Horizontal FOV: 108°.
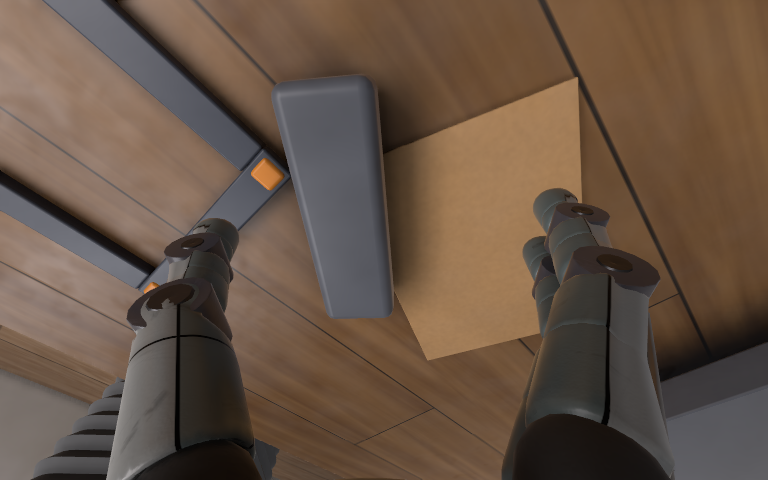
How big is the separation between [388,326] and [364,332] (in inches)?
1.00

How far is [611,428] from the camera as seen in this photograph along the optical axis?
1.48 inches

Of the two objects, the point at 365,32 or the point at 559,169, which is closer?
the point at 365,32

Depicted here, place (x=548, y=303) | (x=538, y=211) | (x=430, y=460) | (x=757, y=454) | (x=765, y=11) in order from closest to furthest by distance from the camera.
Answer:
(x=548, y=303), (x=538, y=211), (x=765, y=11), (x=757, y=454), (x=430, y=460)

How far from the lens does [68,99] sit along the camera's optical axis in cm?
17.5

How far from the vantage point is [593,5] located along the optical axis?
0.500 ft

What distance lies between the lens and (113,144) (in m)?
0.189

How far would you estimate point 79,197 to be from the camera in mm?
208

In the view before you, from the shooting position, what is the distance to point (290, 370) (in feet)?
1.023

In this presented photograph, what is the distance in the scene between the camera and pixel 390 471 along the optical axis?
43.9cm

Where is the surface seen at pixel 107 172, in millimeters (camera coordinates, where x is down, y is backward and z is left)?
(-48, -199, 196)

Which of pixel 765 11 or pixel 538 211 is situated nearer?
pixel 538 211

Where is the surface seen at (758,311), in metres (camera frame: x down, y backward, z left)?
(0.068, -0.267, -0.358)

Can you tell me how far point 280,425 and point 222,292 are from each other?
0.370m

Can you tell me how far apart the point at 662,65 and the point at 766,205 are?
6.04 inches

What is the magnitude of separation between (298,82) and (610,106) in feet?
0.625

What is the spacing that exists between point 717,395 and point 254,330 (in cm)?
42.3

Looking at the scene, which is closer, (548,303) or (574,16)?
(548,303)

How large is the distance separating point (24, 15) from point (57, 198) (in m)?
0.117

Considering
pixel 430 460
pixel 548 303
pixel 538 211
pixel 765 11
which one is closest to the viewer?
pixel 548 303

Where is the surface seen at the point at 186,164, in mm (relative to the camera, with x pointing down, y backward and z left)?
(-53, -196, 138)

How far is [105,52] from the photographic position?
155 millimetres

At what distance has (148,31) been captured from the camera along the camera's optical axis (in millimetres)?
158
